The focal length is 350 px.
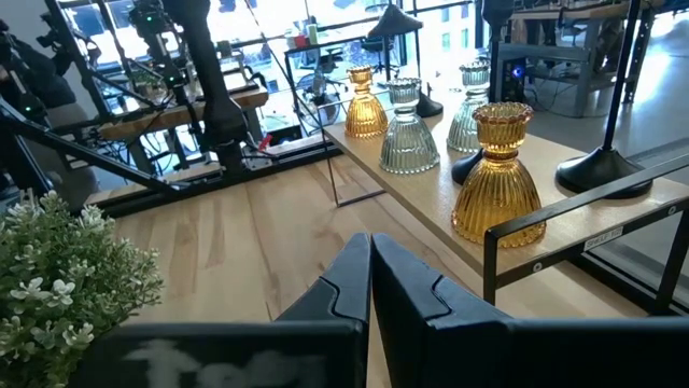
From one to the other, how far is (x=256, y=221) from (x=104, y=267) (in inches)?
13.01

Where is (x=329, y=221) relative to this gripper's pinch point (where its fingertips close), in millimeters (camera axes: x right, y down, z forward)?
(-31, 30, 485)

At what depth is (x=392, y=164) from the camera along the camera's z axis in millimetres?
387

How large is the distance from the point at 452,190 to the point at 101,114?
1933mm

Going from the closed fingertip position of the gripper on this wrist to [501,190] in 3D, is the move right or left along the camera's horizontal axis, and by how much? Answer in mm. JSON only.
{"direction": "right", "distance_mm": 102}

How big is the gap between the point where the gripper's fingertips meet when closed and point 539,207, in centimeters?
20.4

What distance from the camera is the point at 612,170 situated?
0.284 metres

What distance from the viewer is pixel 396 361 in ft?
0.264

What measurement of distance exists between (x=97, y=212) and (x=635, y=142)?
2983mm

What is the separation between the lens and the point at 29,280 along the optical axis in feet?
0.813

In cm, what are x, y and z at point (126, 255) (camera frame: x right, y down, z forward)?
(-20.9, 6.1, 33.8)

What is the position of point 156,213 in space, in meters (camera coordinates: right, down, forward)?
(-0.382, 0.044, 0.720)

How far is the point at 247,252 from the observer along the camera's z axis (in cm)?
55.2

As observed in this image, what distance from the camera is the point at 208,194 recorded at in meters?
0.769

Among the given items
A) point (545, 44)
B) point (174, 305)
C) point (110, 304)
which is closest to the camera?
point (110, 304)

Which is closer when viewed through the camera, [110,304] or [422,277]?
[422,277]

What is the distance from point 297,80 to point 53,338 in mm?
4212

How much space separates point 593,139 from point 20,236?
305.0 cm

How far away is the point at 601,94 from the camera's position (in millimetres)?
3254

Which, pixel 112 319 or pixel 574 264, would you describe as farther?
pixel 574 264

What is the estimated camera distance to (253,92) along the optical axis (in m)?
1.772

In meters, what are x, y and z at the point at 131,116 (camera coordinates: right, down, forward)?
(-1.031, -0.371, 1.709)

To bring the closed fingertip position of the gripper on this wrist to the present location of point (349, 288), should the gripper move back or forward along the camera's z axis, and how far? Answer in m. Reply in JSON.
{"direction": "back", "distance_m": 0.039}

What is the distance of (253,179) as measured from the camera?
31.54 inches

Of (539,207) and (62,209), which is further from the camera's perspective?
(62,209)

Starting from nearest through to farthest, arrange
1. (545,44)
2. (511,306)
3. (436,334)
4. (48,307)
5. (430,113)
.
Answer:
(436,334)
(48,307)
(511,306)
(430,113)
(545,44)

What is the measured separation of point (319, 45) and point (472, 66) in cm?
400.5
